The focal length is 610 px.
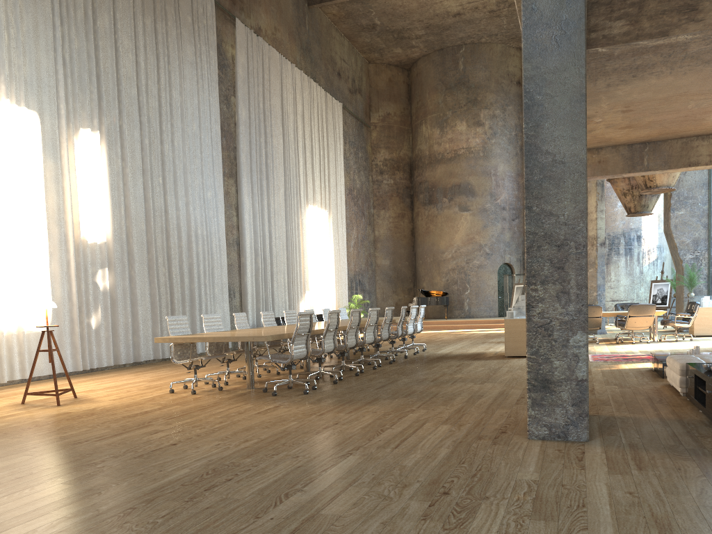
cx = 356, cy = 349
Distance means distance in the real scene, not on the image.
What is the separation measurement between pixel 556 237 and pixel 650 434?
1.71 meters

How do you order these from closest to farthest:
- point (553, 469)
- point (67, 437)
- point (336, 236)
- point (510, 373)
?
point (553, 469)
point (67, 437)
point (510, 373)
point (336, 236)

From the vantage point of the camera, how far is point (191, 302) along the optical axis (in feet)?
46.1

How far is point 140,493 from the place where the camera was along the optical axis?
3.69 m

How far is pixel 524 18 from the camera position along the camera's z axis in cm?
451

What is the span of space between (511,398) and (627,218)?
19.8 meters

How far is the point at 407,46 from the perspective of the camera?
82.4ft

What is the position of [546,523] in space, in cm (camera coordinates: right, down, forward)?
(92, 84, 296)

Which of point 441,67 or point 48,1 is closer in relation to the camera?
point 48,1

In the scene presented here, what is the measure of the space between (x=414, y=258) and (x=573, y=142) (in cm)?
2400

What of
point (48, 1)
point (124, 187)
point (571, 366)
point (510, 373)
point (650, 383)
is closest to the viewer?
point (571, 366)

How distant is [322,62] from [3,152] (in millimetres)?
14880

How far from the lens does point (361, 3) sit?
839 inches

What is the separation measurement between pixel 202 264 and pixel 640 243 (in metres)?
17.4

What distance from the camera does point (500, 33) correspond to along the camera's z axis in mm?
24101

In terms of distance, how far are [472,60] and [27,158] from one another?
66.2 feet

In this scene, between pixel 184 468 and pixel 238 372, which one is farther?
pixel 238 372

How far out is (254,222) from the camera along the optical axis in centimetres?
1684

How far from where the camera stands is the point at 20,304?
381 inches

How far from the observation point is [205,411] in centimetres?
658

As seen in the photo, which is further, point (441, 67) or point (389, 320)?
point (441, 67)

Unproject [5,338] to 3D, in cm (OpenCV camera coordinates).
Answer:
(-547, -18, 955)

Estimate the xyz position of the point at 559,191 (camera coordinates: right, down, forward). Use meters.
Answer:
(1.51, -1.17, 4.52)
